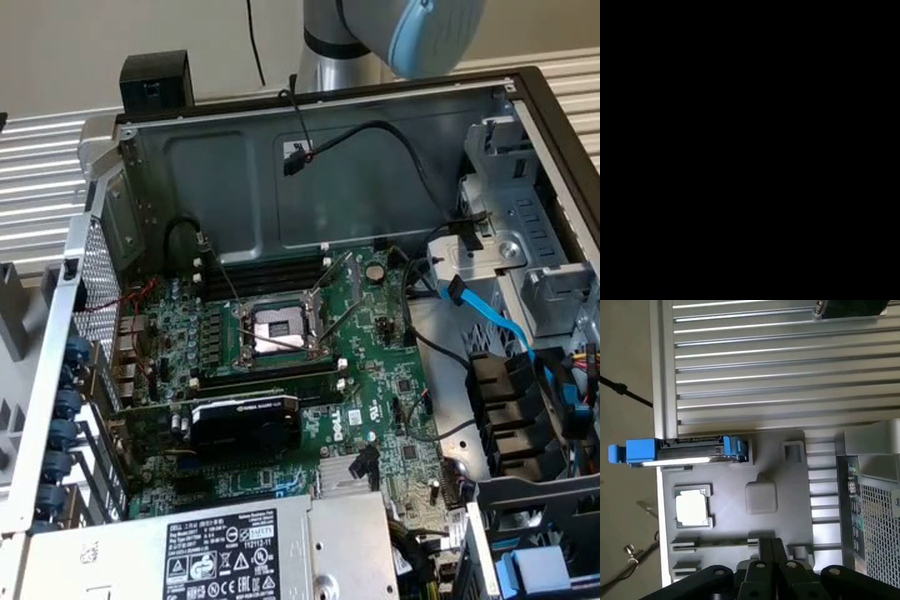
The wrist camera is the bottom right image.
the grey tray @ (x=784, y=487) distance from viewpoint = 14.1 inches
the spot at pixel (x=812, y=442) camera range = 14.4 inches
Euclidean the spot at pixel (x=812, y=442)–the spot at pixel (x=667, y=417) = 8.8 inches
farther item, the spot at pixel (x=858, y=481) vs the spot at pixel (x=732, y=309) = the spot at pixel (x=732, y=309)
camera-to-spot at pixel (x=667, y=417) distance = 14.9 inches
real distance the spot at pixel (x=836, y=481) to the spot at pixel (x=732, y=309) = 12.1 inches
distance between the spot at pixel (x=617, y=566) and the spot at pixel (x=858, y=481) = 52.1 inches
